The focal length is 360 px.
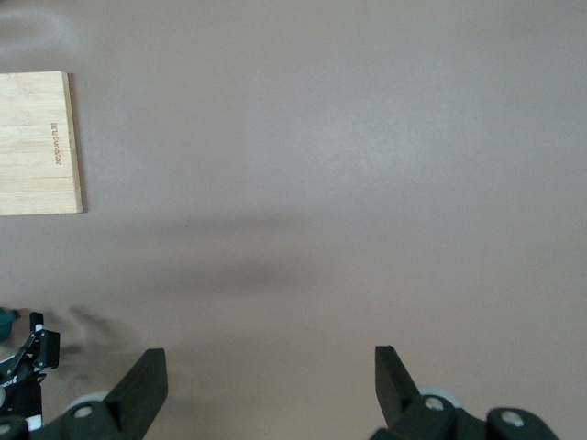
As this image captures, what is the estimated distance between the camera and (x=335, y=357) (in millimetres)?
642

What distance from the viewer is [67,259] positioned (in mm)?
641

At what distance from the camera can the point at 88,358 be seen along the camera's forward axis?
2.181 feet

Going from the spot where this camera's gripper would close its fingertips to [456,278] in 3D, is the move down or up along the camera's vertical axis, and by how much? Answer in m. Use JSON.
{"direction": "down", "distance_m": 0.039}

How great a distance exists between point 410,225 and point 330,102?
9.76 inches

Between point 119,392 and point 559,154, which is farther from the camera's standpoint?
point 559,154

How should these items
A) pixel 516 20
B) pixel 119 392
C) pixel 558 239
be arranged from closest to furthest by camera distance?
pixel 119 392, pixel 516 20, pixel 558 239

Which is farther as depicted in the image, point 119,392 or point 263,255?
point 263,255

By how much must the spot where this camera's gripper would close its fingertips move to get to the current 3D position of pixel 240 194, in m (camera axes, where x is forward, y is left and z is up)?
(0.448, 0.084, 0.106)

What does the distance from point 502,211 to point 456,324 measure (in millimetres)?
213

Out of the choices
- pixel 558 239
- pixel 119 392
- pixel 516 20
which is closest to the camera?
pixel 119 392

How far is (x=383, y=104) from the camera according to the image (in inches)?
22.91

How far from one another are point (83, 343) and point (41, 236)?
211mm

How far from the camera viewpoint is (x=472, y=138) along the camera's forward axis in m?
0.582

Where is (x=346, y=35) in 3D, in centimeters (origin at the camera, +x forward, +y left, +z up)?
(57.1, -8.2, 30.2)

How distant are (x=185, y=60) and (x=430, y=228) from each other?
1.639 ft

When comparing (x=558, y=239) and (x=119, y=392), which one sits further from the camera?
(x=558, y=239)

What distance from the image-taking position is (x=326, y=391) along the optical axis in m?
0.652

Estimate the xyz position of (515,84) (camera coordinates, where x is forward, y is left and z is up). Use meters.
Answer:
(0.568, -0.356, 0.221)

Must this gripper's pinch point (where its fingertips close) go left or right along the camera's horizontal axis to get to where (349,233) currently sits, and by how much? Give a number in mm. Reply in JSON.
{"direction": "right", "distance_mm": 104}

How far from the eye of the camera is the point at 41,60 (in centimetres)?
59.7

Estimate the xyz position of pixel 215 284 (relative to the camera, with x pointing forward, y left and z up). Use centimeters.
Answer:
(63.5, 14.3, -11.3)

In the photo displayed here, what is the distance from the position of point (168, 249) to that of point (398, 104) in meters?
0.467

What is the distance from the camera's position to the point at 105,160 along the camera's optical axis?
0.615 m

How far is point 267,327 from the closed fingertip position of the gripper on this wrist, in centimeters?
49.7

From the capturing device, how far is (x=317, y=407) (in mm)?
657

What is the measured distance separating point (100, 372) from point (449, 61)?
2.727 feet
